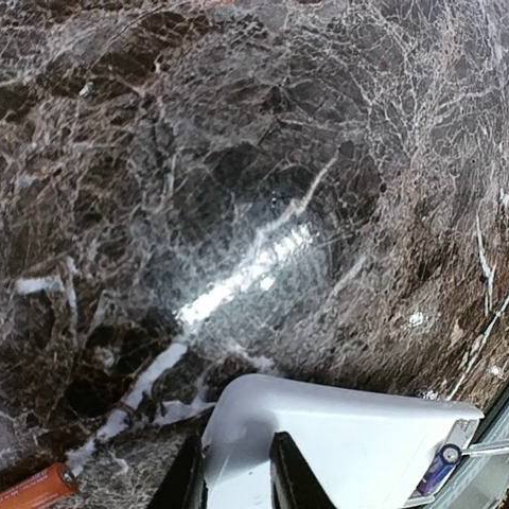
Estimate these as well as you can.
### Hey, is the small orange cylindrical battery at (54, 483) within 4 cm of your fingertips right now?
no

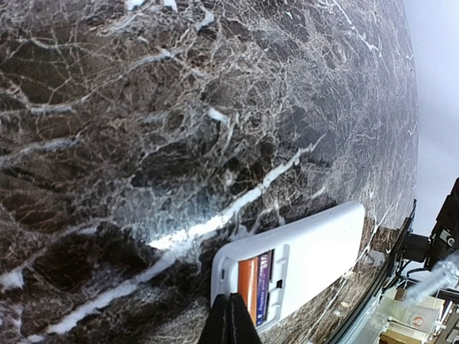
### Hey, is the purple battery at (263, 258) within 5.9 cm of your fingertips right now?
yes

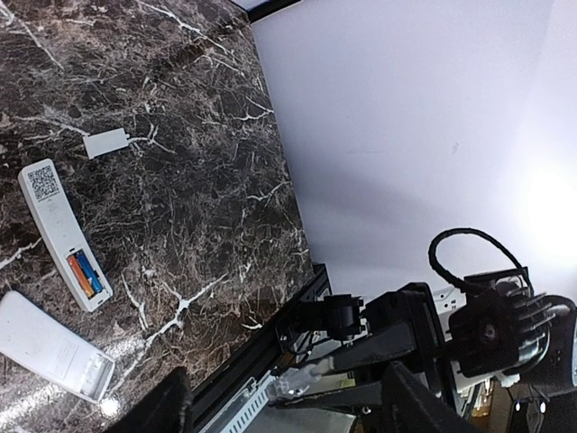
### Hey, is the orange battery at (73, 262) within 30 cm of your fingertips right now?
yes

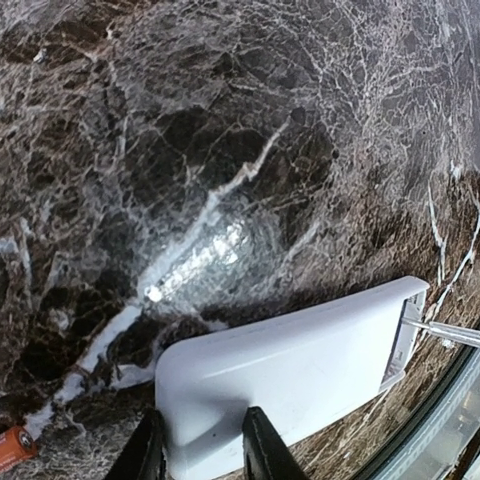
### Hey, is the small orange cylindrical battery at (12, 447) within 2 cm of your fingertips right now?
no

